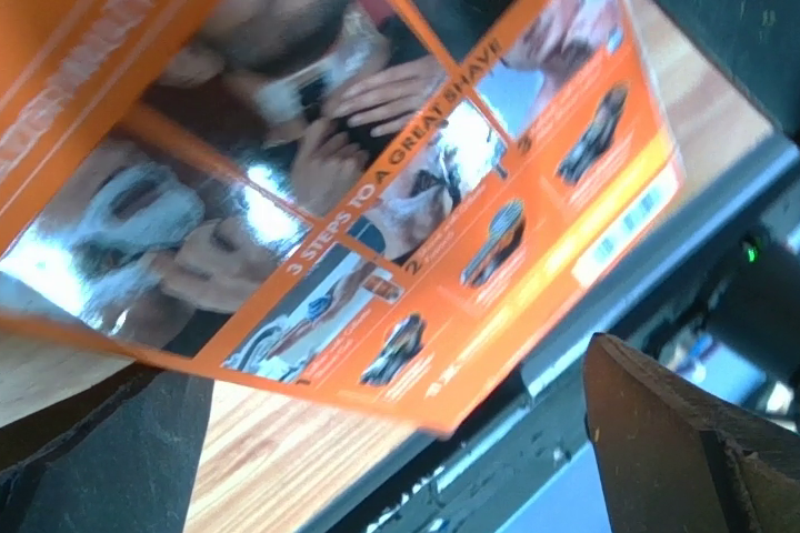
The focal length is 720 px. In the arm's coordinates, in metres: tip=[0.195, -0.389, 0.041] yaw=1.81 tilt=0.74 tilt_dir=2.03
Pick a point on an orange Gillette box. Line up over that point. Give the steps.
Orange Gillette box: at (217, 122)
Spot straight below the gripper: (390, 340)
Offset right in the image ~ -0.030 m
Offset up in the image ~ 0.065 m
Image right, in the arm's axes = (cos(yaw), sin(yaw)) = (cos(1.81), sin(1.81)) = (-0.237, 0.972)
Image up, in the arm's axes = (-sin(yaw), cos(yaw)) = (-0.972, -0.237)
Move = offset right * image right + offset up * image up = -0.030 * (-0.237, 0.972) + 0.065 * (-0.972, -0.237) = (-0.056, -0.045) m
New position = tip + move = (0.195, -0.389) + (-0.056, -0.045) = (0.139, -0.434) m
Length of the move = sqrt((-0.056)**2 + (-0.045)**2) = 0.072 m
Lined up before moving (within 0.02 m)? 0.072 >= 0.02, so no
